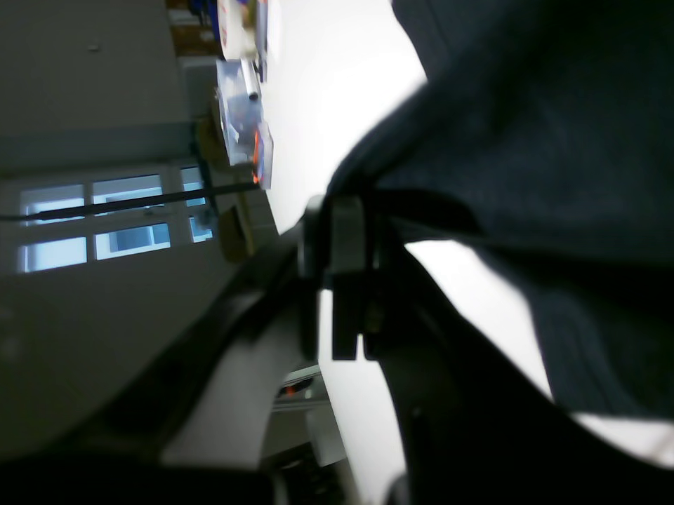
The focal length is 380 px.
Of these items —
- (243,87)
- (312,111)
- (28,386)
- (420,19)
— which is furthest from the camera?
(28,386)

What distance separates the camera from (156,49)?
2.733 metres

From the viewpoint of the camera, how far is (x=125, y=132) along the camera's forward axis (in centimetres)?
254.3

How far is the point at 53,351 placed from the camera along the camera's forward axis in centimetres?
193.0

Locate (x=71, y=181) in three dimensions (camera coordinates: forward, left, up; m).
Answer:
(2.665, 1.847, 0.495)

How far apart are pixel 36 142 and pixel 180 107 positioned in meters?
0.914

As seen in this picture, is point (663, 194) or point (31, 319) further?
point (31, 319)

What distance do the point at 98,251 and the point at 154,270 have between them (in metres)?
0.649

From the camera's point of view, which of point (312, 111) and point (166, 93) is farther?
point (166, 93)

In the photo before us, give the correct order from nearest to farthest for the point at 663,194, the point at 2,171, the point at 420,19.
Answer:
1. the point at 663,194
2. the point at 420,19
3. the point at 2,171

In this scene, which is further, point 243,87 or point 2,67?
point 2,67

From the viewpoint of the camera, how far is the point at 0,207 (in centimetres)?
245.5

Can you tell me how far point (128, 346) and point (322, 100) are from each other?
80.33 inches

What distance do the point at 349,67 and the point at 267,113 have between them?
36.1 cm

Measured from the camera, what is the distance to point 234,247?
88.49 inches

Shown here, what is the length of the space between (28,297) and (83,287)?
0.272 m

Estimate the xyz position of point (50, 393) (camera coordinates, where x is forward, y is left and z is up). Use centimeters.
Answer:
(186.1, 140.1, -69.4)

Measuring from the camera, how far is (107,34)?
8.883 feet

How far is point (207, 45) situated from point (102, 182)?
1.200 metres

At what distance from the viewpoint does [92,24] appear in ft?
8.887

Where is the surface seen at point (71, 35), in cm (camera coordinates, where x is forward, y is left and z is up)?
(266.2, 184.8, 151.2)

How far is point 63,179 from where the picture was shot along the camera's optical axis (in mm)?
2665

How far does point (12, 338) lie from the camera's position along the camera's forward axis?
1.928 metres
